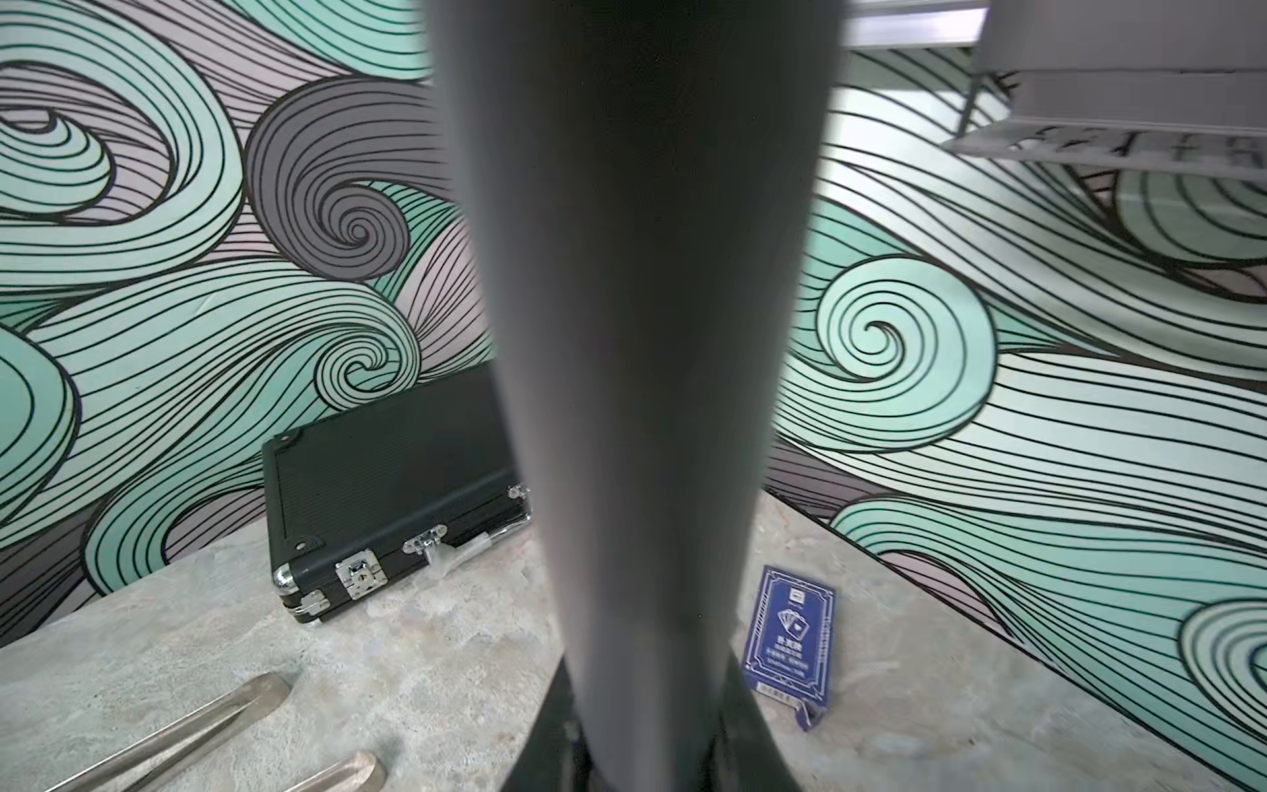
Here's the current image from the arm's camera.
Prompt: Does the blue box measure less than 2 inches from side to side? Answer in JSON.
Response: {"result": false}

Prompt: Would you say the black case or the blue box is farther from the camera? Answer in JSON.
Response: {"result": "black case"}

